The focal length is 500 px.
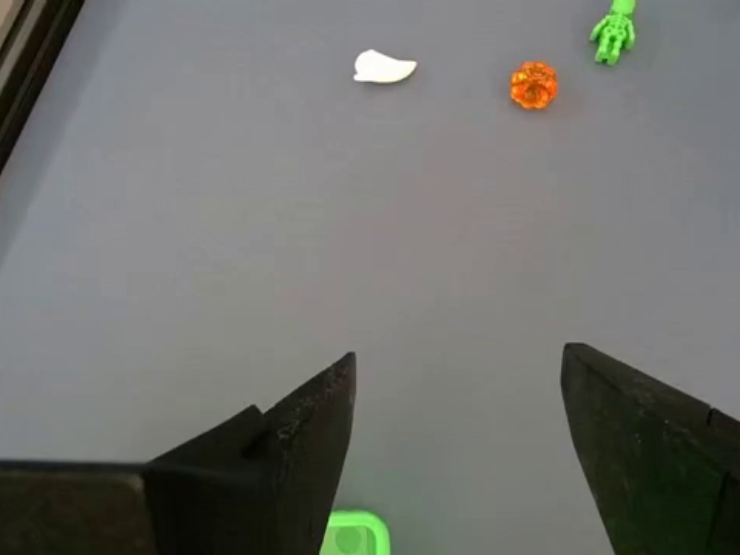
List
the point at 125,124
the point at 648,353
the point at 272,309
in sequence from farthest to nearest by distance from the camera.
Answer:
the point at 125,124, the point at 272,309, the point at 648,353

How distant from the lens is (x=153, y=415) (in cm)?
24.9

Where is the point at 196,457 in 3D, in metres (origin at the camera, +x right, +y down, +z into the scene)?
(-0.021, 0.022, 0.061)

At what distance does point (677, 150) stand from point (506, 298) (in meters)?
0.113

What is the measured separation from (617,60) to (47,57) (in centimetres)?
31.9

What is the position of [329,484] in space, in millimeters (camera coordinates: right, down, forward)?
(-7, 36, 86)

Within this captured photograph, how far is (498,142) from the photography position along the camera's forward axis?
251 millimetres

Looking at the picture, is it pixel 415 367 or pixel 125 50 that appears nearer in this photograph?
pixel 415 367

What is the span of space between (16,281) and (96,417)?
0.088m

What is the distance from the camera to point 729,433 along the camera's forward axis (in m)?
0.062

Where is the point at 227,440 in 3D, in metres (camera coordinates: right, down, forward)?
(-0.018, 0.021, 0.065)

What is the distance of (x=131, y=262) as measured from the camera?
0.268 meters

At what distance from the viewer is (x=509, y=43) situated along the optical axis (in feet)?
0.858

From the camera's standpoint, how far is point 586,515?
0.209 meters

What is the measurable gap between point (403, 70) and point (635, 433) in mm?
231

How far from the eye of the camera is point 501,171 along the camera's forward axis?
0.247 meters

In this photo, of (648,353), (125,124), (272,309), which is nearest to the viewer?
(648,353)

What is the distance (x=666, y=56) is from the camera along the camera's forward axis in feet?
0.809

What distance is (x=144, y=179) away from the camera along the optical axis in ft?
0.911

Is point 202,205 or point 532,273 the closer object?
point 532,273

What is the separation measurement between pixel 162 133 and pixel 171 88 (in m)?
0.027

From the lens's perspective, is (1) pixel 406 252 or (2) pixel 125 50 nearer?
(1) pixel 406 252

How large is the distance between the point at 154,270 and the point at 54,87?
0.132 m
